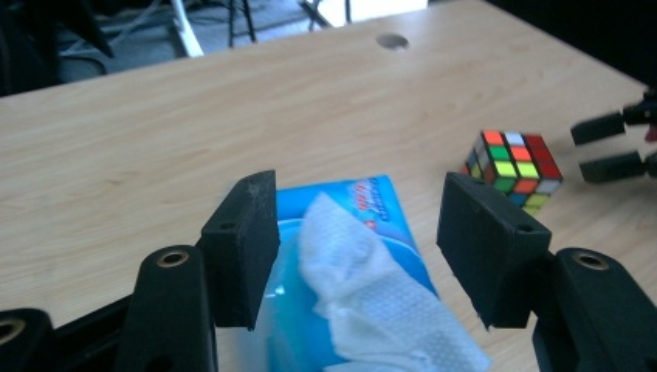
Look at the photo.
**Question:** Where along the depth axis is the white tissue near (364, 285), counting from the camera?
**Answer:** Maybe 0.186 meters.

**Question:** Find the difference in distance from the camera, point (529, 95) versus point (479, 250).
**Answer:** Around 0.356 meters deeper.

**Question:** Depth check: is point (479, 163) in front of point (45, 137) from the camera's point of view? (yes/no)
**Answer:** yes

**Question:** Work out how far point (158, 79) is from the camera's viewpoint.
**Answer:** The depth is 0.443 meters.

